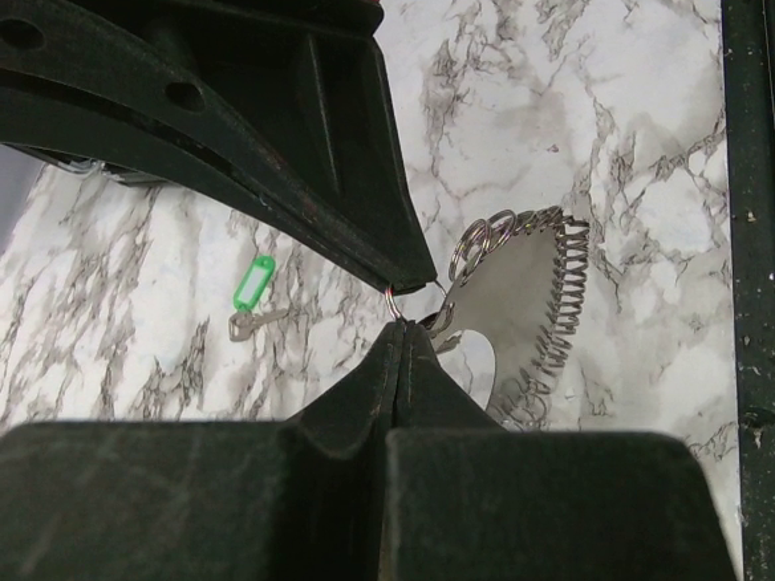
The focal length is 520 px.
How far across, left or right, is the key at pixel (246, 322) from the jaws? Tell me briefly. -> Around 14 cm to the left.
